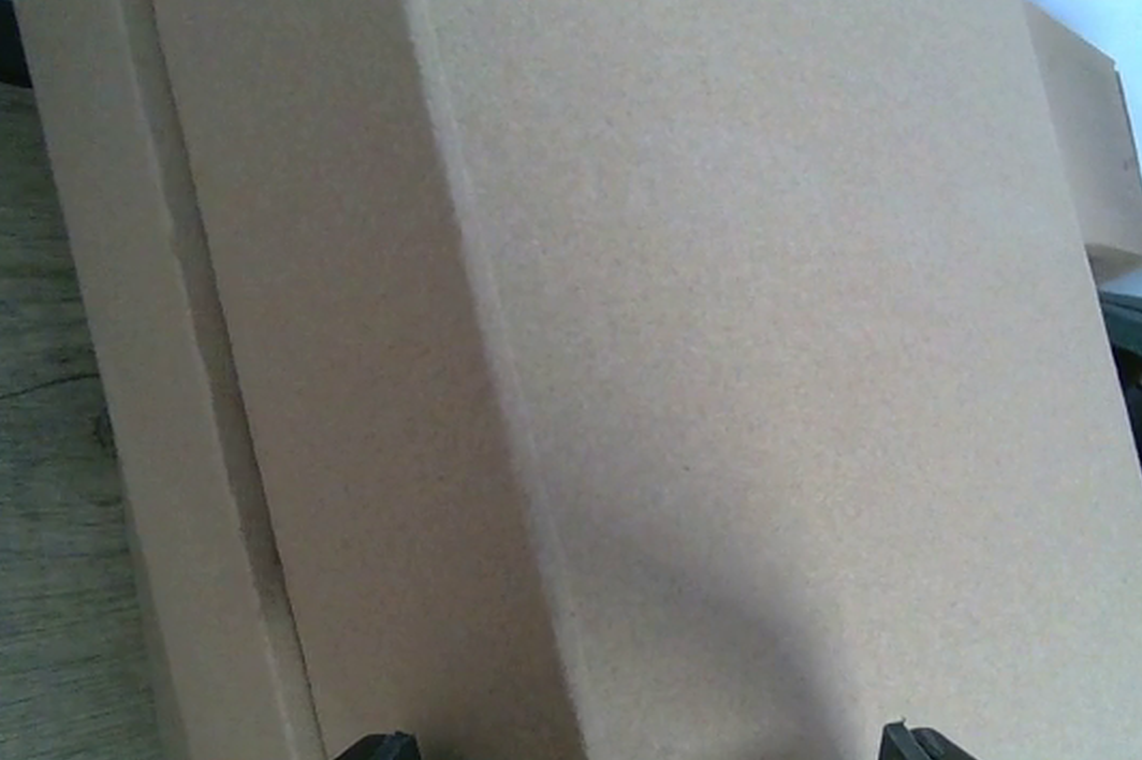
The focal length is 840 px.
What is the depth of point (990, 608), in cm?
13.4
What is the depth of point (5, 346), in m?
0.203
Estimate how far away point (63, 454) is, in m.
0.208
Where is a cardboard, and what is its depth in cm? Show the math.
Pixel: (1082, 89)
Opposite edges: (1068, 28), (1129, 272)
Span in the image = √((1129 − 1068)² + (272 − 28)²) = 252 px
Actual span ≈ 10.3 cm
Depth = focal length × actual span ÷ span in the image = 840 × 10.3 ÷ 252 = 34.3 cm
